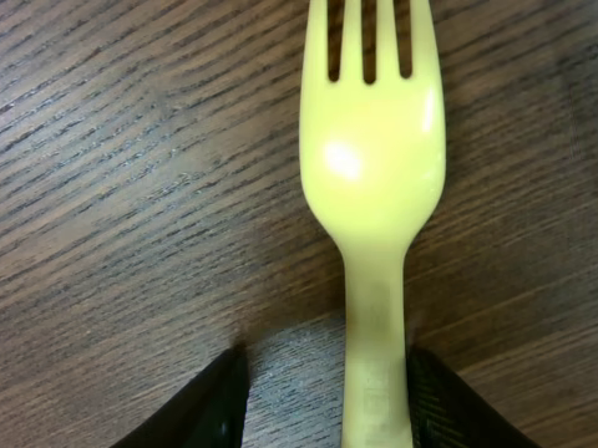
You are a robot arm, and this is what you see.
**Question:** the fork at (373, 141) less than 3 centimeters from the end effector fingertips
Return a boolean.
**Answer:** false

